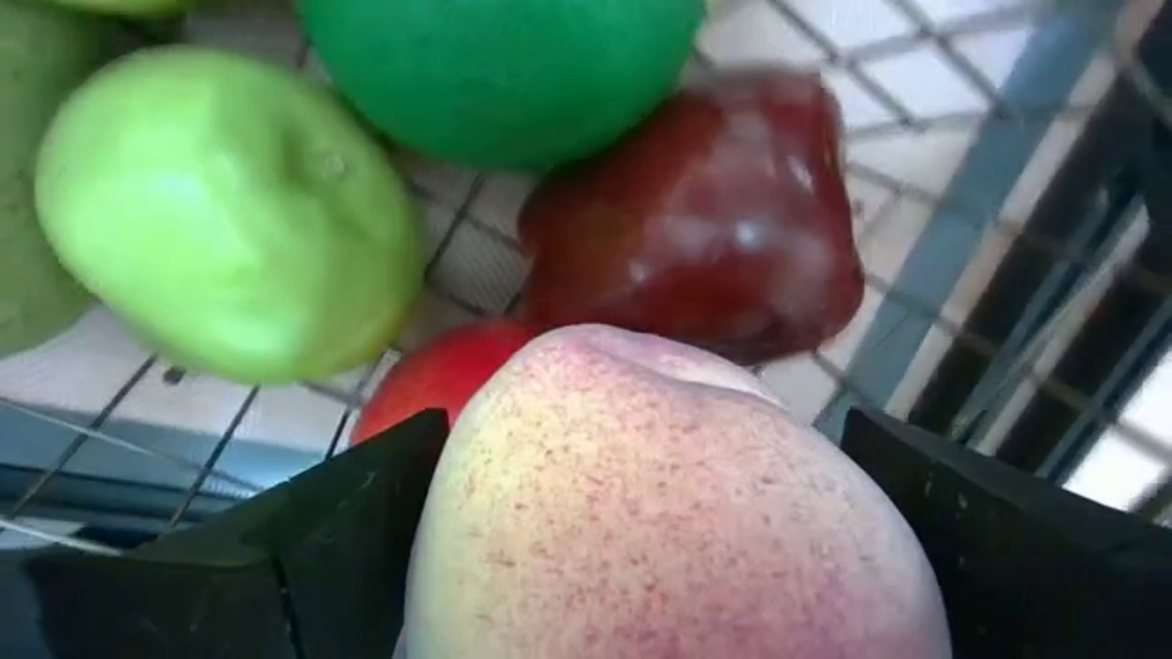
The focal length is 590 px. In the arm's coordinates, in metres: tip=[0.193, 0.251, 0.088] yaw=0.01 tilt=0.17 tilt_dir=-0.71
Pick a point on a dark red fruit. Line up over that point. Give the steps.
Dark red fruit: at (705, 202)
Where the gripper would land: (614, 339)
Error right in the image ≈ 0.019 m
Error up in the image ≈ 0.033 m
Image right, in the arm's axes = (cos(yaw), sin(yaw)) = (cos(0.01), sin(0.01)) = (1.000, 0.010)
Image up, in the arm's axes = (-sin(yaw), cos(yaw)) = (-0.010, 1.000)
Move = error right * image right + error up * image up = 0.019 * (1.000, 0.010) + 0.033 * (-0.010, 1.000) = (0.019, 0.033) m
Target = tip + move = (0.193, 0.251) + (0.019, 0.033) = (0.212, 0.284) m
Length of the move = sqrt(0.019^2 + 0.033^2) = 0.038 m
Lined up already (within 0.02 m)? 0.038 >= 0.02, so no
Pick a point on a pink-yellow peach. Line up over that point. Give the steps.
Pink-yellow peach: at (660, 495)
Where the gripper would land: (614, 339)
Error right in the image ≈ -0.007 m, after correcting for the viewing angle (in raw pixels, the point is right of the landing spot)
Error up in the image ≈ 0.017 m, after correcting for the viewing angle (in raw pixels, the point is below the landing spot)
Image right, in the arm's axes = (cos(yaw), sin(yaw)) = (cos(0.01), sin(0.01)) = (1.000, 0.010)
Image up, in the arm's axes = (-sin(yaw), cos(yaw)) = (-0.010, 1.000)
Move = error right * image right + error up * image up = -0.007 * (1.000, 0.010) + 0.017 * (-0.010, 1.000) = (-0.007, 0.017) m
Target = tip + move = (0.193, 0.251) + (-0.007, 0.017) = (0.186, 0.268) m
Length of the move = sqrt((-0.007)^2 + 0.017^2) = 0.018 m
Lined up already (within 0.02 m)? 0.018 < 0.02, so yes
